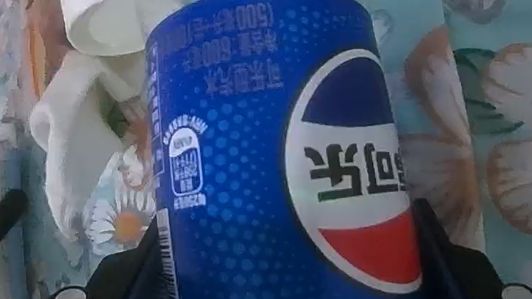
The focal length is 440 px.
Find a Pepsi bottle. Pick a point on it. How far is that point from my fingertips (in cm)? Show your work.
Where the fingertips would meet: pixel (294, 227), depth ~ 12.9 cm
Pepsi bottle: pixel (289, 196), depth ~ 8.8 cm
Ahead = object depth - fingertip depth = 8.8 - 12.9 = -4.1 cm
Right of the fingertips ~ -0.1 cm
Down from the fingertips ~ -1.8 cm
Straight-line distance = sqrt(ahead**2 + right**2 + down**2) = sqrt((-4.1)**2 + (-0.1)**2 + (-1.8)**2) = 4.5 cm
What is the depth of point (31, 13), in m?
0.33
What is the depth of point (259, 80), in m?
0.09
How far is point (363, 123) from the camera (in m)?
0.10
